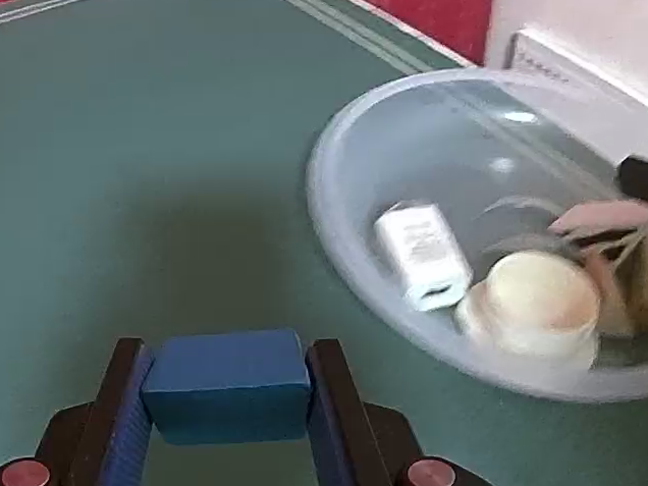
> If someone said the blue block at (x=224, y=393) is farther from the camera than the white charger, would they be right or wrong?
wrong
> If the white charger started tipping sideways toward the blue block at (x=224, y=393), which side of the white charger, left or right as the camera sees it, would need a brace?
left
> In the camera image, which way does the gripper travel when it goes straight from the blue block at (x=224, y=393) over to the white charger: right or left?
right
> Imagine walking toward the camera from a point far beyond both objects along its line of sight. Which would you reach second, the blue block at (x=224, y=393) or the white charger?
the blue block
